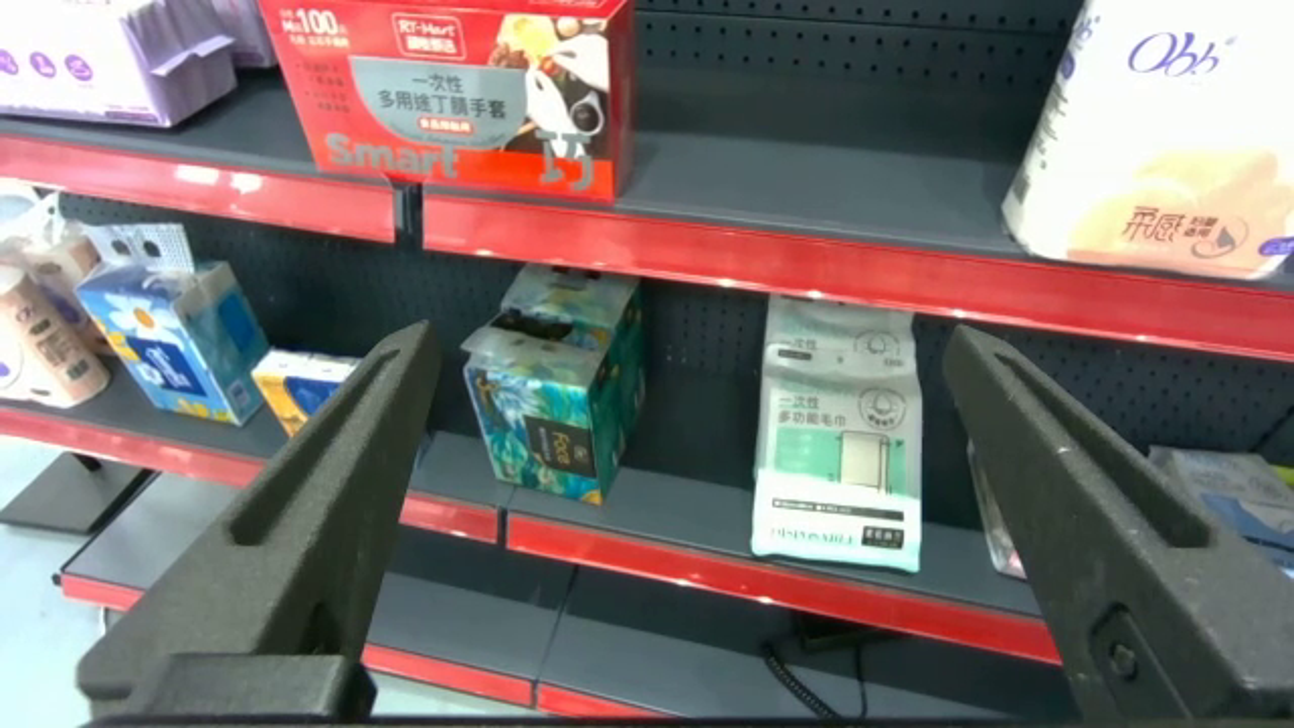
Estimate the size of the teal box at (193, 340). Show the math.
Real size ≈ 19.3 cm
Opposite edges: (144, 268), (248, 420)
Apparent size = √((248 − 144)² + (420 − 268)²) = 184 px
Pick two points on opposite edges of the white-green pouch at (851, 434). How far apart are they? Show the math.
Real size ≈ 16.4 cm
Opposite edges: (760, 429), (919, 439)
Apparent size = √((919 − 760)² + (439 − 429)²) = 159 px
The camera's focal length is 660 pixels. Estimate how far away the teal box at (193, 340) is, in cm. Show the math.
Distance from the camera = focal length × real size / apparent size = 660 × 19.3 / 184 = 69.2 cm
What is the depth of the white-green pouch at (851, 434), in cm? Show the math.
Distance from the camera = focal length × real size / apparent size = 660 × 16.4 / 159 = 68.1 cm
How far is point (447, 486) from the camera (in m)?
0.726
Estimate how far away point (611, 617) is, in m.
0.956
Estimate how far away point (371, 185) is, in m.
0.470
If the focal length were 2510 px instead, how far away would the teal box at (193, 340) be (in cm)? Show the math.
Distance from the camera = focal length × real size / apparent size = 2510 × 19.3 / 184 = 263.3 cm
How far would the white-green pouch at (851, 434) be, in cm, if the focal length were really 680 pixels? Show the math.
Distance from the camera = focal length × real size / apparent size = 680 × 16.4 / 159 = 70.1 cm
